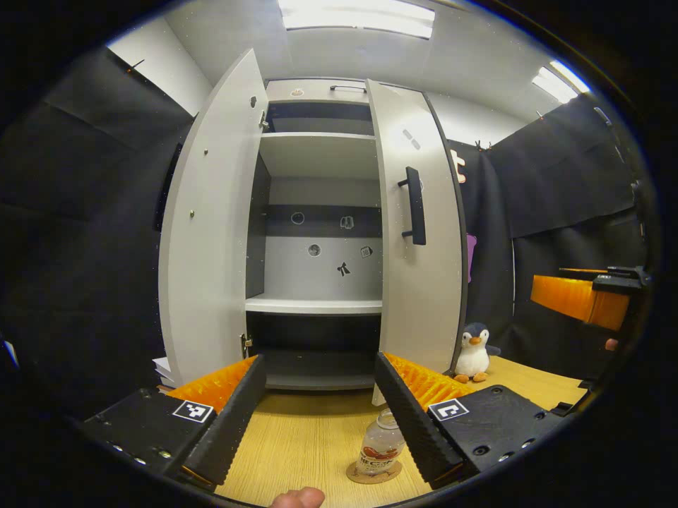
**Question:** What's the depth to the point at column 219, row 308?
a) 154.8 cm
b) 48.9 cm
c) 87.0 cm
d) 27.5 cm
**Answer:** d) 27.5 cm

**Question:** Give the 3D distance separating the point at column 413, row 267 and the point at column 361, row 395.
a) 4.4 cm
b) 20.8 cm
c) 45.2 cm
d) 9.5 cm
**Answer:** c) 45.2 cm

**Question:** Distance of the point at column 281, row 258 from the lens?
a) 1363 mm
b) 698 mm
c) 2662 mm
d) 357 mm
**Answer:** b) 698 mm

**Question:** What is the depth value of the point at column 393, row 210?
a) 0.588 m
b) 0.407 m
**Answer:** b) 0.407 m

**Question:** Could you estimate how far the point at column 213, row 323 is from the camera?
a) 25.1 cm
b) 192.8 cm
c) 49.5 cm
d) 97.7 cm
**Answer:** a) 25.1 cm

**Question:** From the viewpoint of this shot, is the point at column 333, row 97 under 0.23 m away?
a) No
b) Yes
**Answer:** a) No

